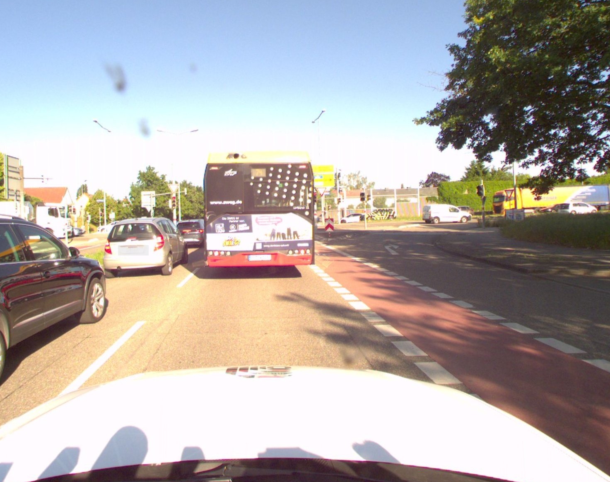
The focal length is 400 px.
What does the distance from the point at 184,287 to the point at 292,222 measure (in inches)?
110

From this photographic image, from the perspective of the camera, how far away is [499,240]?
18702mm

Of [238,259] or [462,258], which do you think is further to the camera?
[462,258]

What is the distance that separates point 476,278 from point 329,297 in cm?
435

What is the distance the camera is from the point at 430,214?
39.3 metres

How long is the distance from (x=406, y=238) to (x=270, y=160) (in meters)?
16.3

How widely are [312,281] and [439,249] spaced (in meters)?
9.54

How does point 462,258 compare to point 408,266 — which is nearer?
point 408,266

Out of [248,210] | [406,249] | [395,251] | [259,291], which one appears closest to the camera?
[259,291]

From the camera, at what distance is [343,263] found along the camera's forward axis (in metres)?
12.9

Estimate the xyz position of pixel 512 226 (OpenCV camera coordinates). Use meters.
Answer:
(10.46, -0.81, 22.30)

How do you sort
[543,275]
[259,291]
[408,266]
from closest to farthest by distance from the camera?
[259,291], [543,275], [408,266]

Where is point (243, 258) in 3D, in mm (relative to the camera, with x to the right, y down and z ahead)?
(-1449, 386, 9119)

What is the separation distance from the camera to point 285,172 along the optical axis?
9.12 meters

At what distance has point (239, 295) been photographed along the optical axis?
7703mm

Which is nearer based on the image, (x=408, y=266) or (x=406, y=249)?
(x=408, y=266)

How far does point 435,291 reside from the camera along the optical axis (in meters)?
8.26

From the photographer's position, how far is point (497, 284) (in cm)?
924

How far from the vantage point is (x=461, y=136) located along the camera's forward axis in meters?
15.3

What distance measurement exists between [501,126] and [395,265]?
263 inches

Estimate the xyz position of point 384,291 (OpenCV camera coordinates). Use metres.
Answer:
(1.48, 0.96, 8.16)

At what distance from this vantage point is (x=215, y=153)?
9006 mm

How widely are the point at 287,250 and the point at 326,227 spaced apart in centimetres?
1488
